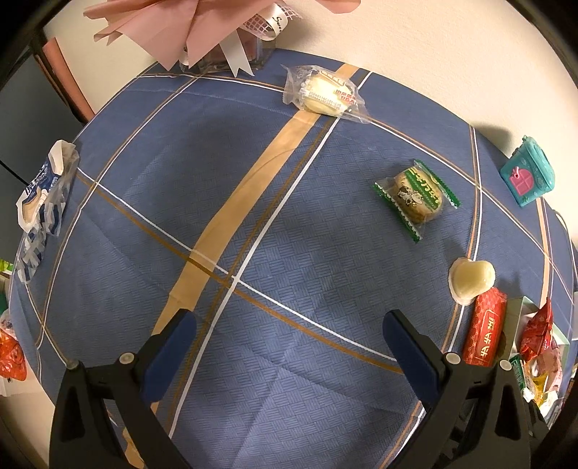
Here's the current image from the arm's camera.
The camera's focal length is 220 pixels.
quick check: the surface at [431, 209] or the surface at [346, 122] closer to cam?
The surface at [431, 209].
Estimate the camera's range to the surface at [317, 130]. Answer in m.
0.210 m.
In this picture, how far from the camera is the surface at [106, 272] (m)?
0.164 m.
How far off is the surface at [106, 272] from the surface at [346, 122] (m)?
0.302 m.
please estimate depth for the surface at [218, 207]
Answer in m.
0.183 m.
